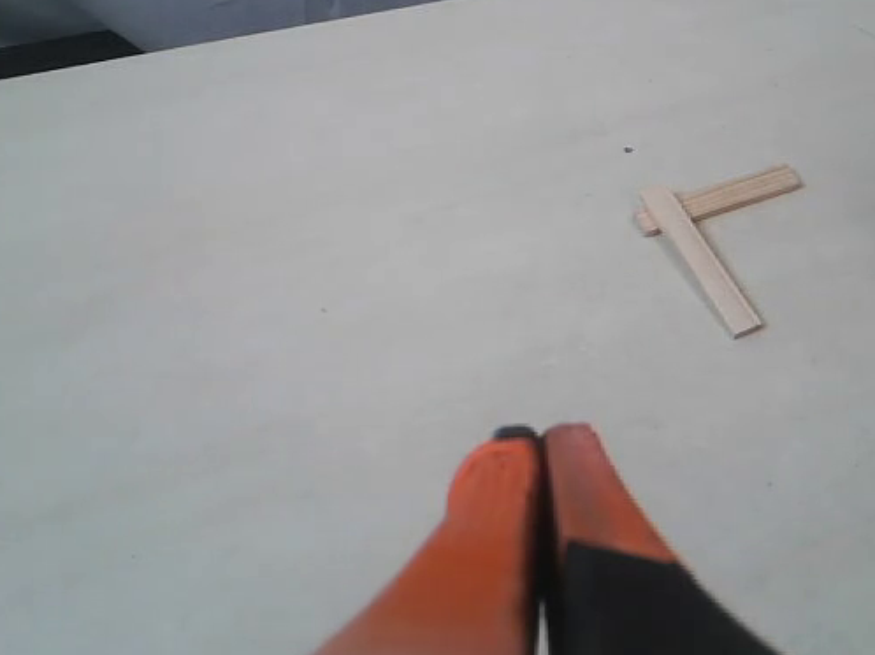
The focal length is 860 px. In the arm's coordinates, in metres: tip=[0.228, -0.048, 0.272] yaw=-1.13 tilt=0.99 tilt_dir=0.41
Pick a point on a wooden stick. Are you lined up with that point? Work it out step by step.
Wooden stick: at (663, 204)
Going straight down, the gripper lands: below the picture
Offset right in the picture: about 0.092 m
Offset up in the picture: about 0.300 m
Picture right, in the arm's axes = (cos(yaw), sin(yaw)) = (cos(-1.13), sin(-1.13)) = (0.427, -0.904)
Picture up, in the arm's axes = (-sin(yaw), cos(yaw)) = (0.904, 0.427)
Move = offset right * picture right + offset up * picture up = 0.092 * (0.427, -0.904) + 0.300 * (0.904, 0.427) = (0.310, 0.045) m
New position = tip + move = (0.228, -0.048) + (0.310, 0.045) = (0.538, -0.003) m
Length of the move = sqrt(0.310^2 + 0.045^2) = 0.313 m
Lined up (within 0.02 m)? 0.313 >= 0.02, so no
